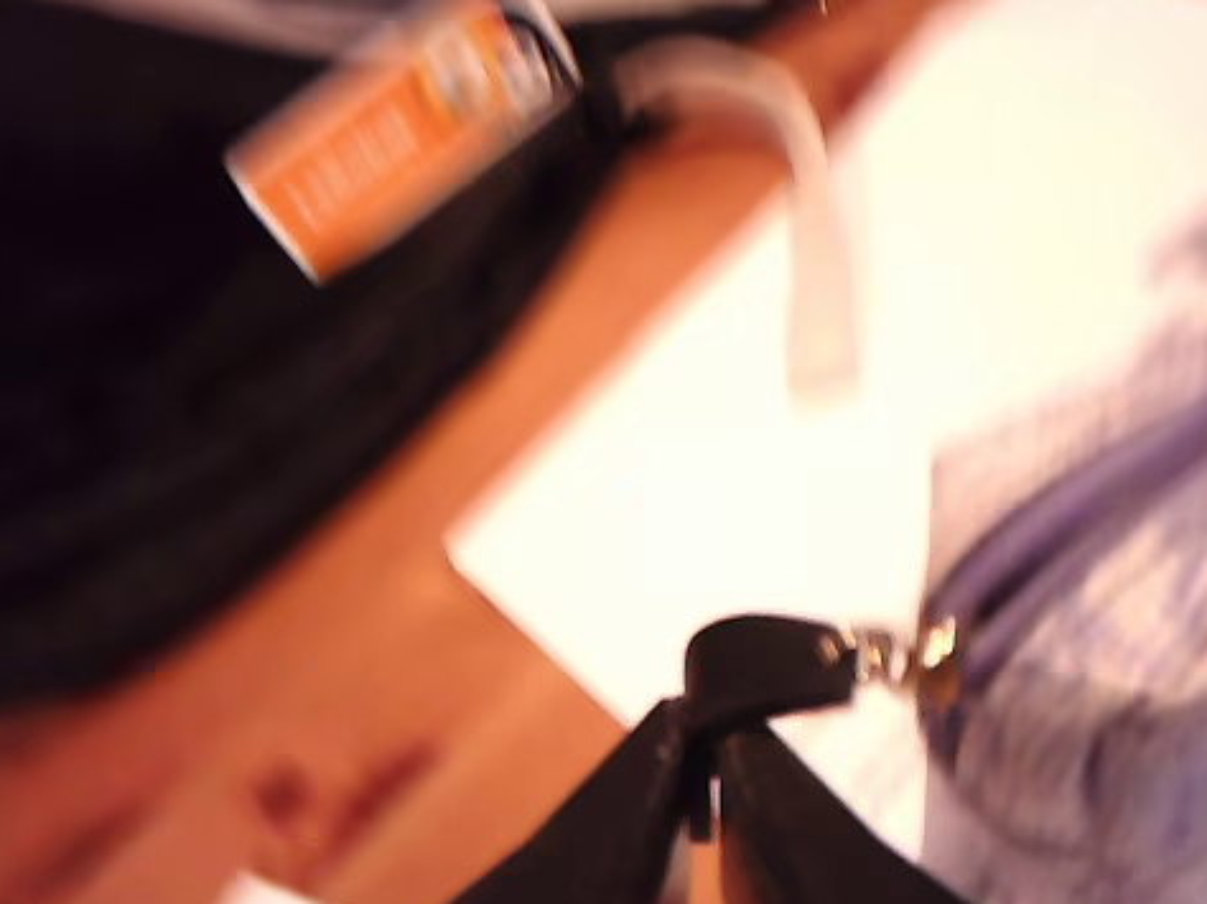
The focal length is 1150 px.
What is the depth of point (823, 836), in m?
0.10
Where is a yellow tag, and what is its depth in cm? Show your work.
Position in the image: (380, 138)
Edges: (267, 227), (540, 18)
Size in pixels = √((540 − 267)² + (227 − 18)²) = 344 px
True size ≈ 10.5 cm
Distance from the camera = focal length × true size ÷ size in pixels = 1150 × 10.5 ÷ 344 = 35.1 cm
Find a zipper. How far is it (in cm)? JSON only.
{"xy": [1004, 584], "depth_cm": 21.8}
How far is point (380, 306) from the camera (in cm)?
34.3
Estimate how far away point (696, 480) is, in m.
0.27
